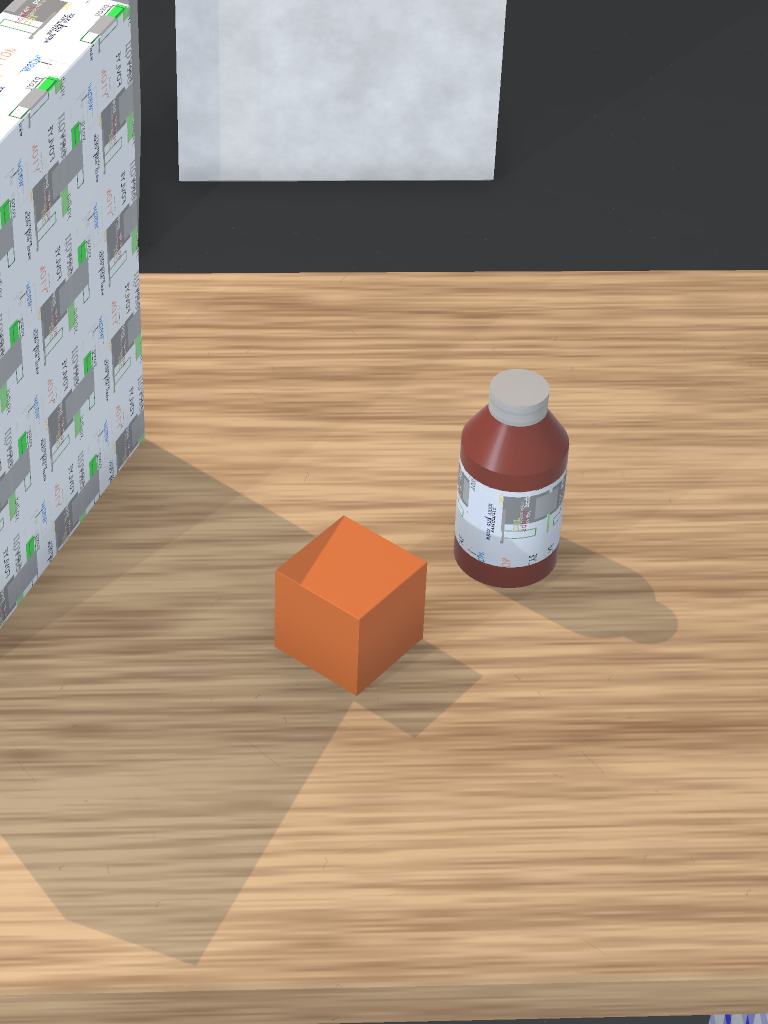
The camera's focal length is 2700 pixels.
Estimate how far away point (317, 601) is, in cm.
133.0
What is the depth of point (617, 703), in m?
1.354
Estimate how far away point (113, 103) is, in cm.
132.3
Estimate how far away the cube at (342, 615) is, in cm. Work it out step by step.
Physical span: about 7.5 cm
Edges: (311, 667), (387, 540)
Span in pixels = sqrt((387 - 311)^2 + (667 - 540)^2) = 148 px
Depth = focal length * physical span / span in pixels = 2700 * 7.5 / 148 = 136.8 cm
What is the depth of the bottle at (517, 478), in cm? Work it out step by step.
Physical span: about 5.5 cm
Edges: (458, 473), (565, 482)
Span in pixels = sqrt((565 - 458)^2 + (482 - 473)^2) = 107 px
Depth = focal length * physical span / span in pixels = 2700 * 5.5 / 107 = 138.8 cm
